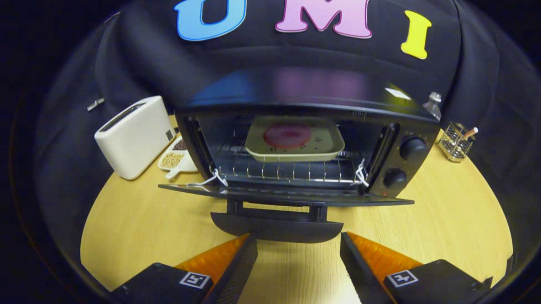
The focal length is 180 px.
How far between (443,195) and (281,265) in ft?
1.194

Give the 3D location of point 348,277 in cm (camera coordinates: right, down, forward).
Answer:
(9.7, 19.1, 16.7)

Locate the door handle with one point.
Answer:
(276, 224)

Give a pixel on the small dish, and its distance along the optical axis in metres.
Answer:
[176, 160], 0.400 metres

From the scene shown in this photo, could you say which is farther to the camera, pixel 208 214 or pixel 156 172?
pixel 156 172

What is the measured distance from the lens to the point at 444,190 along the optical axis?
251 mm

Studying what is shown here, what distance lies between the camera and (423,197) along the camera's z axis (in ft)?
0.832

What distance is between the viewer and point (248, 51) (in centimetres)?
59.4

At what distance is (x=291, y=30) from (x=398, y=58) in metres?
0.457

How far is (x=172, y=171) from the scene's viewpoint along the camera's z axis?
0.372 metres

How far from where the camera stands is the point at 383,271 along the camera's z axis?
64 millimetres

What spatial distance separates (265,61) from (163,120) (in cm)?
43.7

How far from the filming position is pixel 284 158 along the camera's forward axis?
0.271m

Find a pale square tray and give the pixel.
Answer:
(294, 139)

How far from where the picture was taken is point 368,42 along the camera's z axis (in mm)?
509

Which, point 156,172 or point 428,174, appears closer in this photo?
point 428,174

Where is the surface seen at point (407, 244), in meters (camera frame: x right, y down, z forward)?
(0.208, 0.164, 0.186)

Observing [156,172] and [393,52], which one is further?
[393,52]

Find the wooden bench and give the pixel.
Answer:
(132, 224)

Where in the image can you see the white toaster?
(134, 135)

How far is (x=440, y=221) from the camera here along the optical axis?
0.641 feet

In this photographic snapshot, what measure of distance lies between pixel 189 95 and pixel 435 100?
2.905ft

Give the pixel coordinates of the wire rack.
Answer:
(281, 168)
